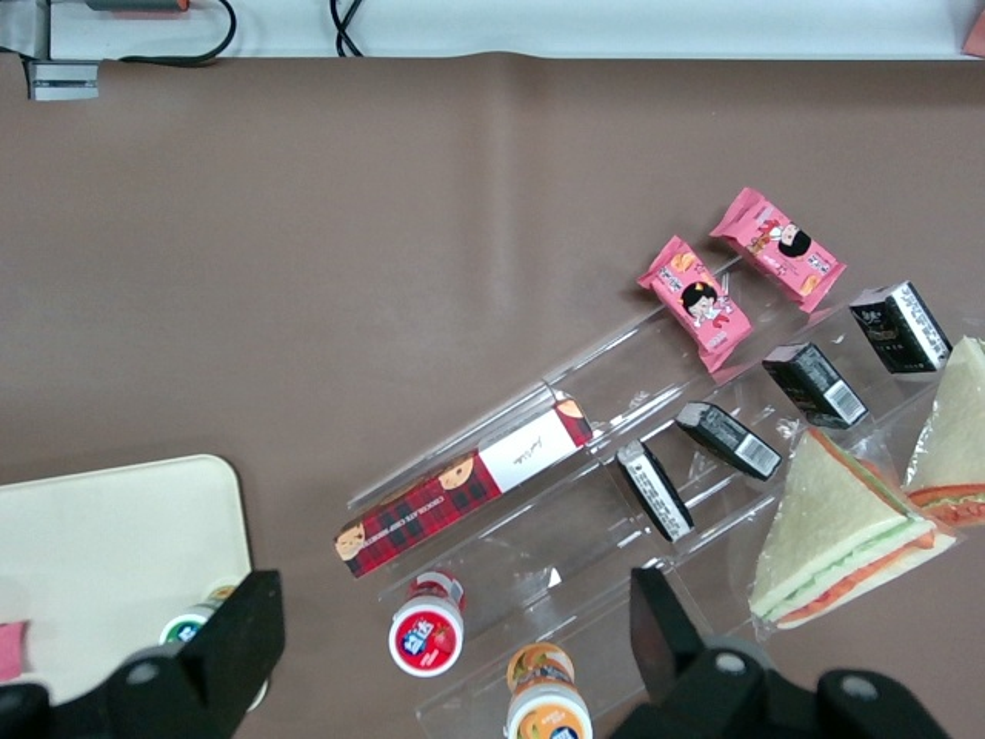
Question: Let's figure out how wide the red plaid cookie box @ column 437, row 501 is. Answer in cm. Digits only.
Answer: 4.0

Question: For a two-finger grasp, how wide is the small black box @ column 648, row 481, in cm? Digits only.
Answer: 3.0

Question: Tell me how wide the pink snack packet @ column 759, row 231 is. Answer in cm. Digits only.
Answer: 5.2

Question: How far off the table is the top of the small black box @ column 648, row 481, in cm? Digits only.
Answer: 14.3

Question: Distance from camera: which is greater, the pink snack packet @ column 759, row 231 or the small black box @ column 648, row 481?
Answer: pink snack packet

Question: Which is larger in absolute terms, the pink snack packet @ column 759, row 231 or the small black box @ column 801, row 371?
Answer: pink snack packet

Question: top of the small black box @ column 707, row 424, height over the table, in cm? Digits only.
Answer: 14.3

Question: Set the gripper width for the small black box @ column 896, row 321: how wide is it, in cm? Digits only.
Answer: 5.1

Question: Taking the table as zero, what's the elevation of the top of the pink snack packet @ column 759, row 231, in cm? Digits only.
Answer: 6.7

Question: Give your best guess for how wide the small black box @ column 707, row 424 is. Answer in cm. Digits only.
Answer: 3.0

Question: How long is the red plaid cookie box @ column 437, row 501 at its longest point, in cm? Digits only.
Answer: 23.6

